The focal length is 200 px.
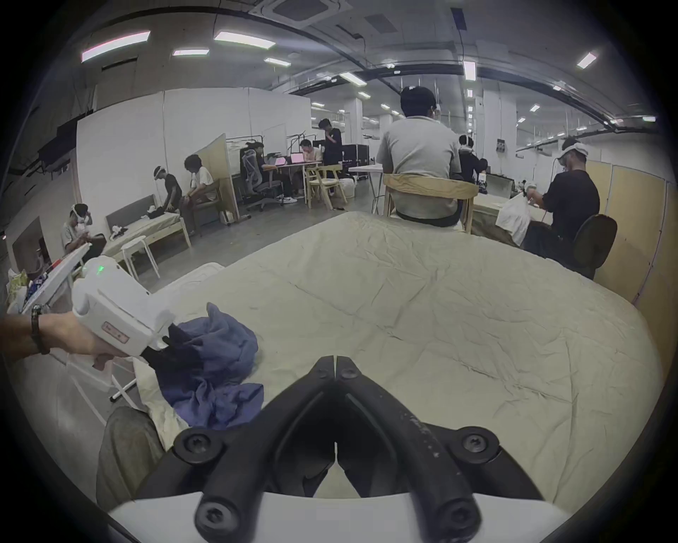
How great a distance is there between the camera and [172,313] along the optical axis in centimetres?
41.9

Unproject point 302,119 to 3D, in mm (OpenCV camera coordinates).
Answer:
(-1138, -4712, 4978)

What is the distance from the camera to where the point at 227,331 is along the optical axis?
0.939ft

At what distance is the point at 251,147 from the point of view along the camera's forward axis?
3.005 meters

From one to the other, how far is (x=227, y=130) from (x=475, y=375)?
5.323 m

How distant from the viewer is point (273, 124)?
14.001ft

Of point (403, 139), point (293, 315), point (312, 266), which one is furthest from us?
point (403, 139)

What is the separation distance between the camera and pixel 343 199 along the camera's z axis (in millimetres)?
3366

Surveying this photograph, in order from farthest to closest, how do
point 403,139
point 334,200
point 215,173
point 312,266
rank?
point 334,200 > point 215,173 > point 403,139 > point 312,266

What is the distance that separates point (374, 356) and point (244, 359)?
22.0cm

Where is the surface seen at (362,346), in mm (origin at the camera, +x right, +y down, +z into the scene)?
(43, 134, 347)

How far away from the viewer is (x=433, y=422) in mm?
214

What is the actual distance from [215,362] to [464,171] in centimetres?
301.5

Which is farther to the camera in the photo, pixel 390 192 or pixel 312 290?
pixel 390 192

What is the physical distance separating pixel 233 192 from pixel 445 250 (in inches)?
113.94

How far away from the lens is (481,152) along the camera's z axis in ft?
13.357

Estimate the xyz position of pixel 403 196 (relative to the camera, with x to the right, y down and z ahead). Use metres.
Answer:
(0.330, -0.389, 0.951)

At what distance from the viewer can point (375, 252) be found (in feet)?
2.131

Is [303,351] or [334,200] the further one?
[334,200]

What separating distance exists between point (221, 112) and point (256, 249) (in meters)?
3.925

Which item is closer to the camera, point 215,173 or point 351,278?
point 351,278

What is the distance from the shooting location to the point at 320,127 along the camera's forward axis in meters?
3.279

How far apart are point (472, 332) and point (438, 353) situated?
102 mm
